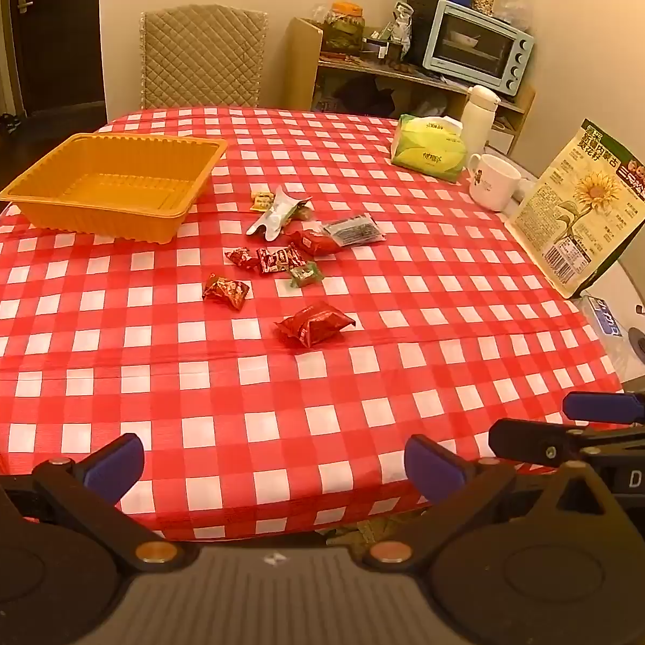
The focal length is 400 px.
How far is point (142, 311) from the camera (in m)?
0.405
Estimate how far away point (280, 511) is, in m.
0.315
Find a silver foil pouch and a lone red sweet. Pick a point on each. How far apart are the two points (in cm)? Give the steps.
Silver foil pouch: at (277, 215), depth ≈ 49.4 cm
Lone red sweet: at (226, 291), depth ≈ 41.2 cm
Difference across the image ≈ 12.0 cm
Depth difference = 49.4 − 41.2 = 8.2 cm
Total distance = √(difference across the image² + depth difference²) = √(12.0² + 8.2²) = 14.5 cm
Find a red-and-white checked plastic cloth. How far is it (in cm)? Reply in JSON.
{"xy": [231, 398], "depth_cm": 35.5}
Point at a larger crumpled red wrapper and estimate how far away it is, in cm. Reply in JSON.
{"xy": [314, 325], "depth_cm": 38.2}
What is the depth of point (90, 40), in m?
2.125
